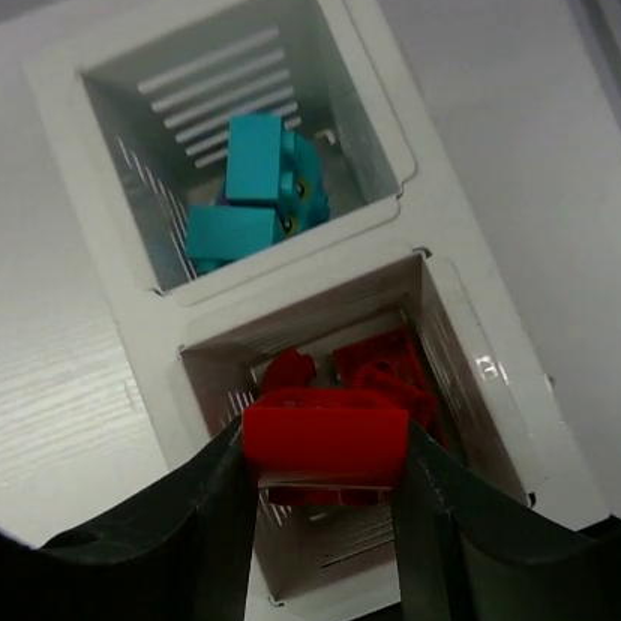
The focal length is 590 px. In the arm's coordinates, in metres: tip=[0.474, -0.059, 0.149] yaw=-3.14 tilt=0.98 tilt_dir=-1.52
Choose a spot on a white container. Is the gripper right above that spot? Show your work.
White container: pixel (140, 93)
Going straight down, the gripper lands at: (323, 429)
Gap right in the picture ≈ -0.063 m
Gap up in the picture ≈ 0.110 m
Picture right, in the arm's axes = (cos(yaw), sin(yaw)) = (cos(-3.14), sin(-3.14)) = (-1.000, -0.002)
Picture up, in the arm's axes = (-sin(yaw), cos(yaw)) = (0.002, -1.000)
Move = gap right × picture right + gap up × picture up = -0.063 × (-1.000, -0.002) + 0.110 × (0.002, -1.000) = (0.063, -0.110) m
New position = tip + move = (0.474, -0.059) + (0.063, -0.110) = (0.537, -0.169) m
Distance to move = √(0.063² + (-0.110)²) = 0.127 m
Lined up (within 0.02 m)? 0.127 ≥ 0.02, so no
